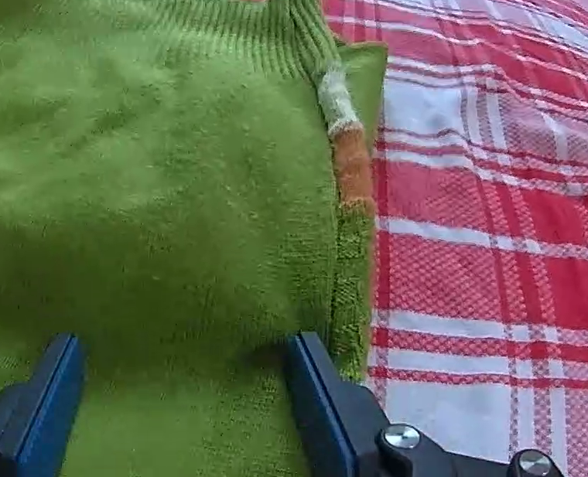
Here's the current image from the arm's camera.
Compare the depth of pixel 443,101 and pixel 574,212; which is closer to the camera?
Pixel 574,212
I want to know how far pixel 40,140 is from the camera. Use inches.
5.7 inches
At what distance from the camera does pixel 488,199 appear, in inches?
7.4 inches
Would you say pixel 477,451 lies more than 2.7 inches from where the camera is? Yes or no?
Yes
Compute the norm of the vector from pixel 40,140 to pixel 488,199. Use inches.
6.9 inches
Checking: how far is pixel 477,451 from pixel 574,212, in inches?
4.9 inches
